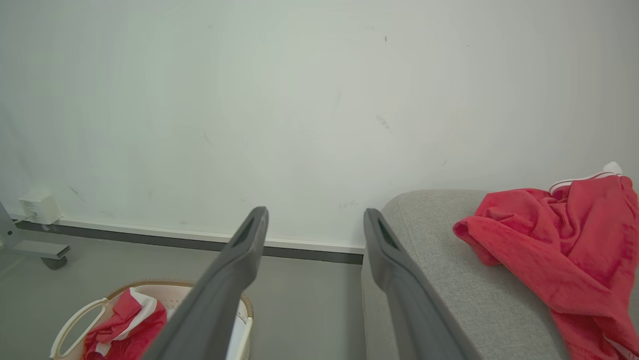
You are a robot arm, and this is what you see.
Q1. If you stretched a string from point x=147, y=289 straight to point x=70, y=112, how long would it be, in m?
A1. My estimate is 0.520 meters.

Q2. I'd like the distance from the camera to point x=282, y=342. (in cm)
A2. Around 54.2 centimeters.

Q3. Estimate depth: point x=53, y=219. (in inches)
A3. Approximately 29.8 inches.

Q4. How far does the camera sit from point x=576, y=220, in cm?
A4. Somewhere near 24.3 centimeters.

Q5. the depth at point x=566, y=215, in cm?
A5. That's 25.4 centimeters.

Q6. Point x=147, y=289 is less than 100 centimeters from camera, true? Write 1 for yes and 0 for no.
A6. 1

